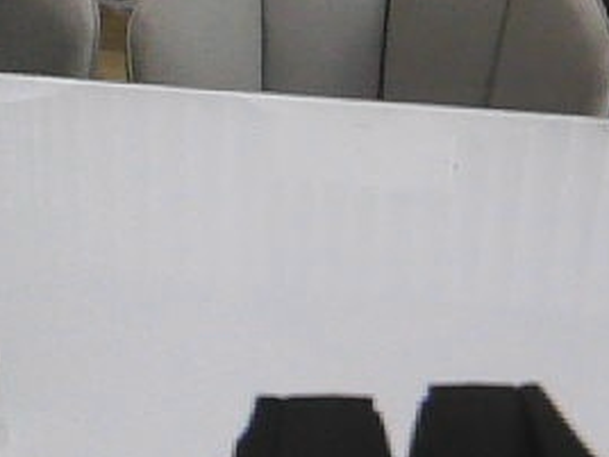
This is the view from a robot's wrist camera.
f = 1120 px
**Question:** Please verify whether the lens is less than 0.4 m from pixel (235, 333). Answer yes or no.
**Answer:** no

**Question:** Is pixel (182, 269) or is pixel (232, 60) the farther one from the camera?
**Answer:** pixel (232, 60)

**Question:** Pixel (487, 23) and pixel (12, 351): which one is nearer to the camera?
**Answer:** pixel (12, 351)

